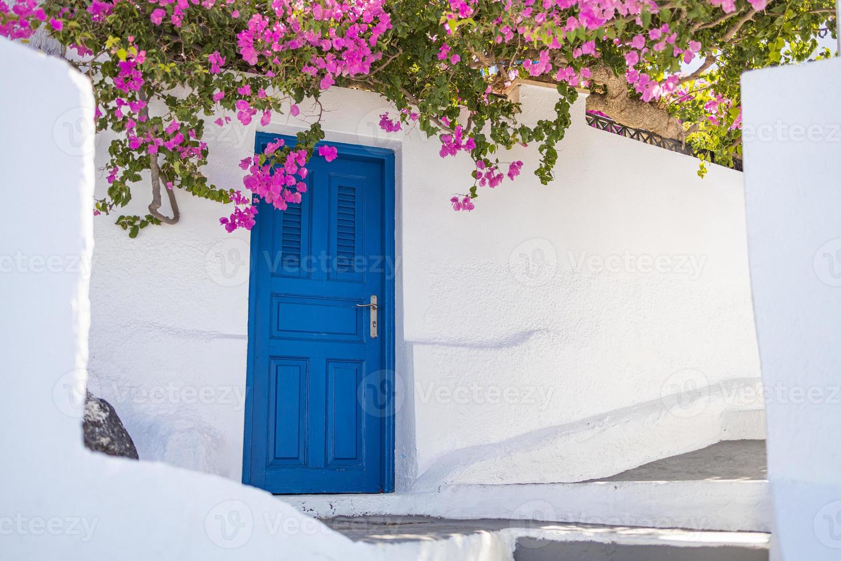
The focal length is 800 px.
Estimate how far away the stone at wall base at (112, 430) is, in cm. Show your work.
Endpoints: (86, 391), (125, 457)
True span: about 31.8 cm
Span in the image = sqrt((125 - 86)^2 + (457 - 391)^2) = 77 px
Distance = focal length * true span / span in the image = 800 * 31.8 / 77 = 330.4 cm
